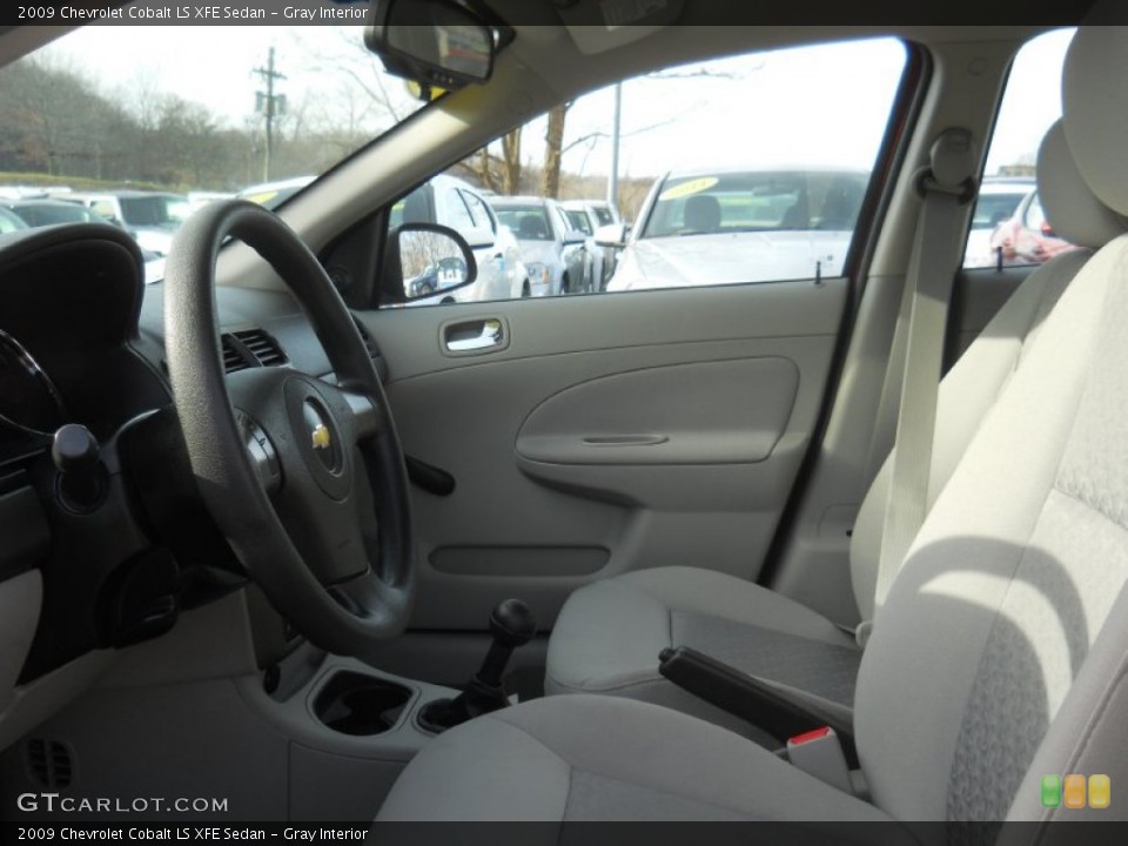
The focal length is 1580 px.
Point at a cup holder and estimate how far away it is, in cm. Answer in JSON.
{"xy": [361, 704], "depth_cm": 194.6}
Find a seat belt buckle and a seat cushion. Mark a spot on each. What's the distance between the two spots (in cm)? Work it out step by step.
Seat belt buckle: at (821, 757), depth ≈ 155.5 cm
Seat cushion: at (606, 770), depth ≈ 150.1 cm
Gap in the image plane ≈ 21.3 cm
Depth gap = 155.5 - 150.1 = 5.4 cm
Distance = sqrt(gap in the image plane^2 + depth gap^2) = sqrt(21.3^2 + 5.4^2) = 22.0 cm
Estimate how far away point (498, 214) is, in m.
2.295
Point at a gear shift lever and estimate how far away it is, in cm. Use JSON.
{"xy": [490, 673], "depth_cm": 188.9}
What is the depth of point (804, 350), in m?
2.249
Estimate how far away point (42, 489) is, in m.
1.482
